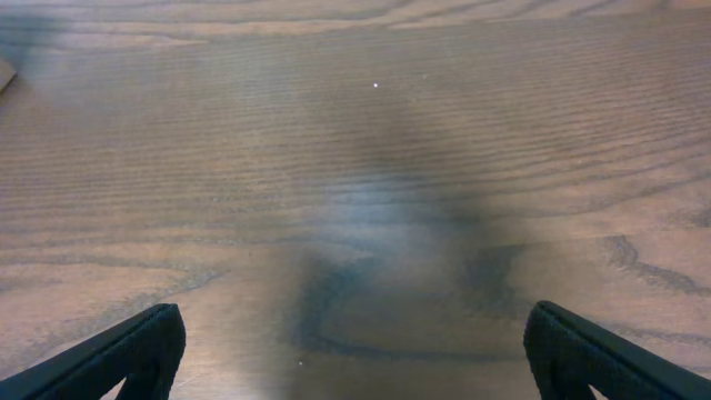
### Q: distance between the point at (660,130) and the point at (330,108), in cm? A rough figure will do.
roughly 21 centimetres

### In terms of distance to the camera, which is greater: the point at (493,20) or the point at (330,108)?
the point at (493,20)

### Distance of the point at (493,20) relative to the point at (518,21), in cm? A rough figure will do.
roughly 2 centimetres

